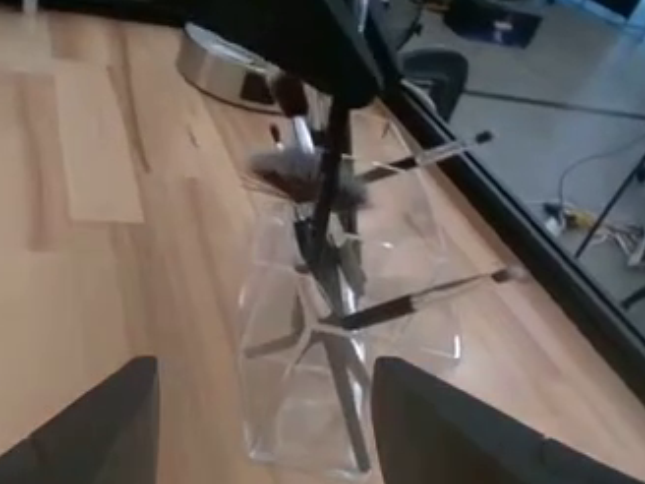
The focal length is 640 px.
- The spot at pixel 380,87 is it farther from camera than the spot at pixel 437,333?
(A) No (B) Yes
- A
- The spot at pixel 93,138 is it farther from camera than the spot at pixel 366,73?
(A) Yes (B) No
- A
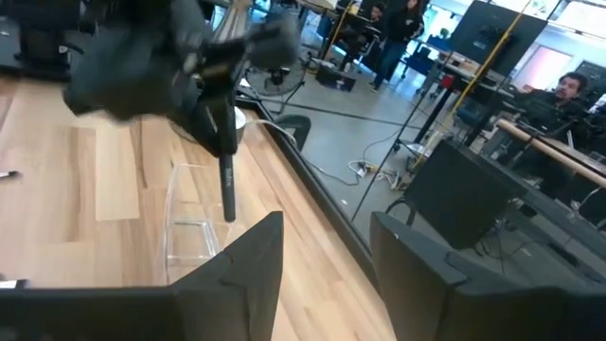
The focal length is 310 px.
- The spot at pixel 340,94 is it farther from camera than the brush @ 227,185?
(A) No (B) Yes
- B
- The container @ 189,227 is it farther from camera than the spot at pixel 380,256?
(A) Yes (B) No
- A
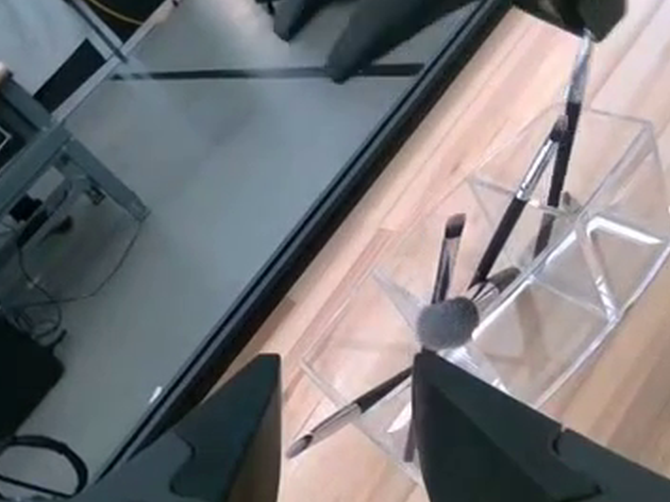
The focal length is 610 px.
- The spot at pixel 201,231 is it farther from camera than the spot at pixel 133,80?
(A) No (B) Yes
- A
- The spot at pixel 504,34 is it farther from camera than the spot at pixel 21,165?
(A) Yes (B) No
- B
